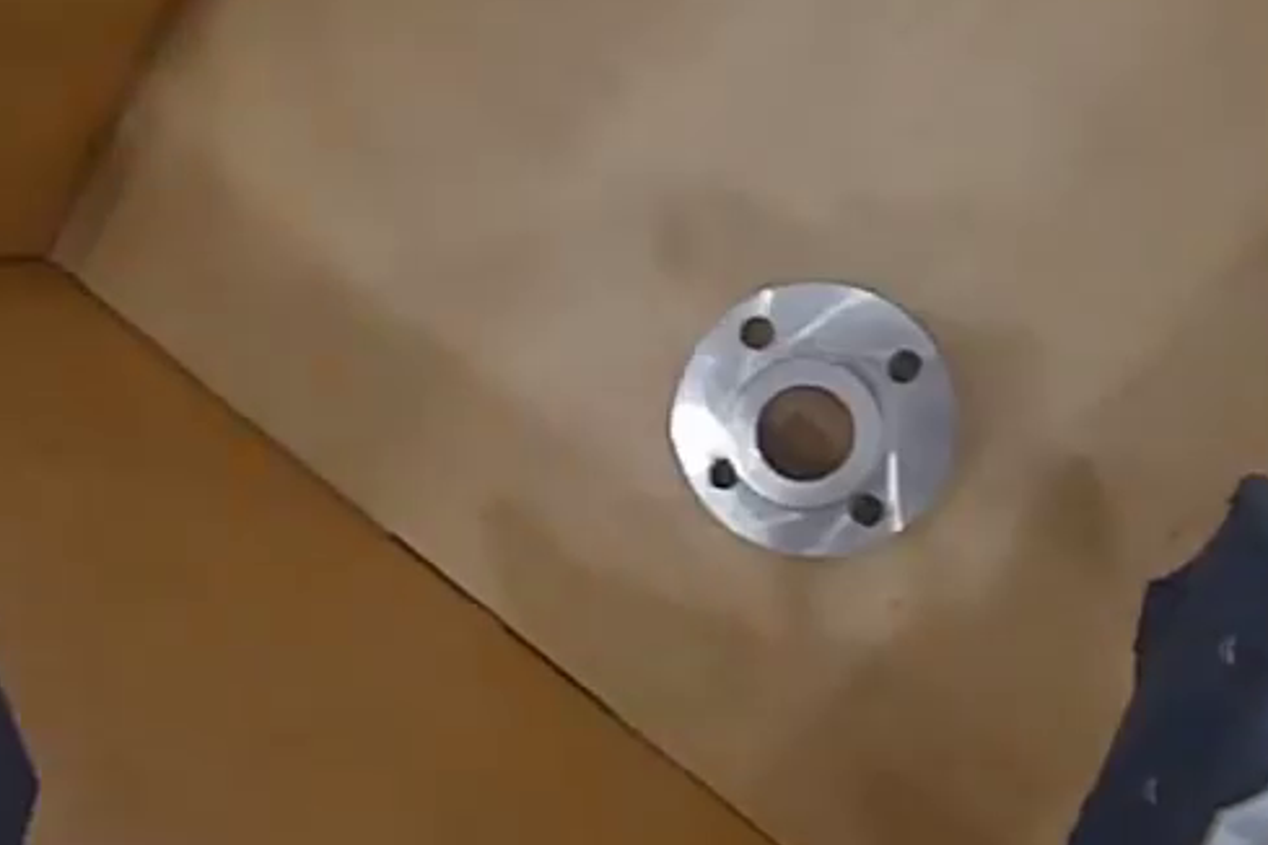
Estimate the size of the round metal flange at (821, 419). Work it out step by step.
Real span ≈ 5.7 cm
Edge pixels: (672, 419), (952, 419)
Span in pixels = 952 − 672 = 280 px
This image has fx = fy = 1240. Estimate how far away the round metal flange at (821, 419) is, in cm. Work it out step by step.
Distance = focal length × real span ÷ span in pixels = 1240 × 5.7 ÷ 280 = 25.2 cm
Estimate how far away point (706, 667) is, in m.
0.277
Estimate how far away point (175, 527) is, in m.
0.240
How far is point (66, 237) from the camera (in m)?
0.296
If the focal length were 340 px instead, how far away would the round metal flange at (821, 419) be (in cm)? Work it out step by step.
Distance = focal length × real span ÷ span in pixels = 340 × 5.7 ÷ 280 = 6.9 cm
